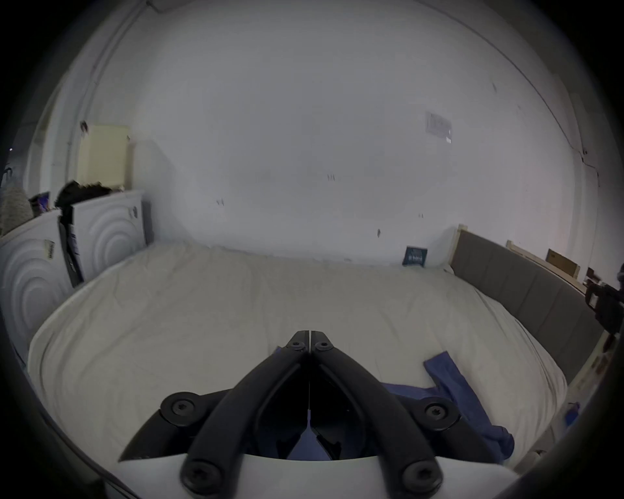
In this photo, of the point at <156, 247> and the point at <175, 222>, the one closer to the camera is the point at <156, 247>.
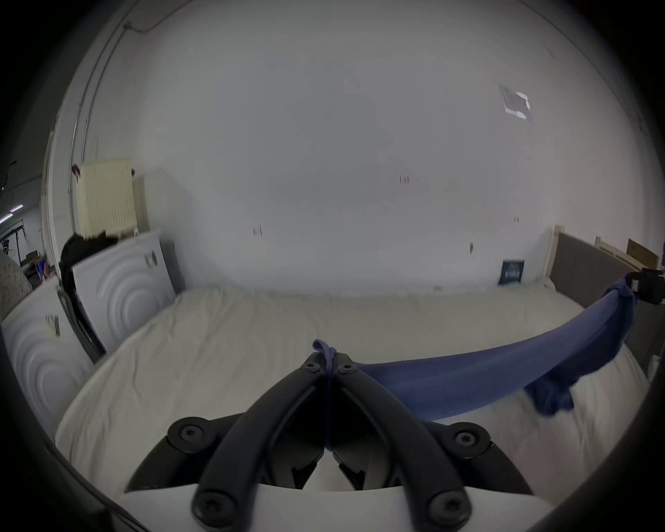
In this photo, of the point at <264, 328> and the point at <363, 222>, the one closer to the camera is the point at <264, 328>.
